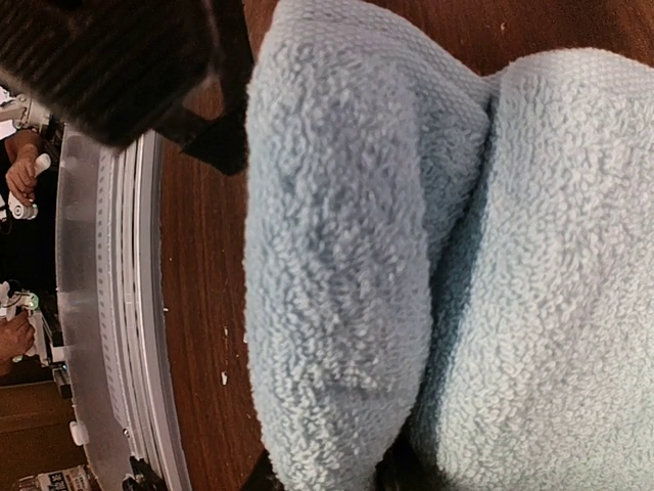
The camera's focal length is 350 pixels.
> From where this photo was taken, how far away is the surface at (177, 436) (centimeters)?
19.9 cm
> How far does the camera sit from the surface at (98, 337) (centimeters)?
31.2 cm
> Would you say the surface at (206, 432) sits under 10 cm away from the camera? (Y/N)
N
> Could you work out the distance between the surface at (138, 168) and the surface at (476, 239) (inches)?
9.5 in
